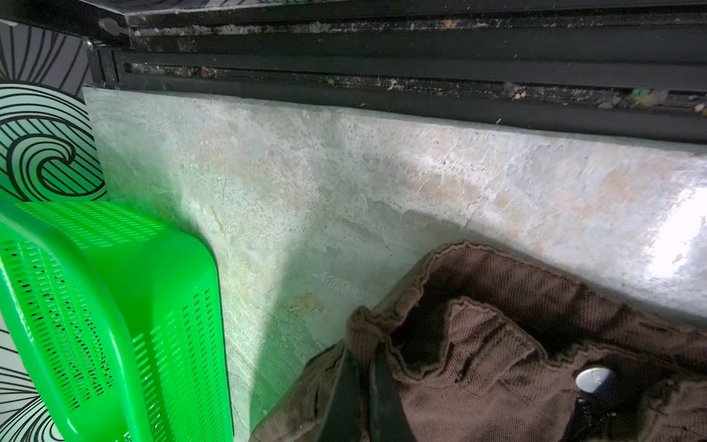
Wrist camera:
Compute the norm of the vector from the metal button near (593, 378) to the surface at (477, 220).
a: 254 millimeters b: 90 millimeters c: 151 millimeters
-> b
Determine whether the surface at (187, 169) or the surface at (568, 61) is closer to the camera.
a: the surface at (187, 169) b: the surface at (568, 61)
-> b
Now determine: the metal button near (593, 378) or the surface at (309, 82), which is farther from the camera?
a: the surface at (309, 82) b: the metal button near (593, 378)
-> a
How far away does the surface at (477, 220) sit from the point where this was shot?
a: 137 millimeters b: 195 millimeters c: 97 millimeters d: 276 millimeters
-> a
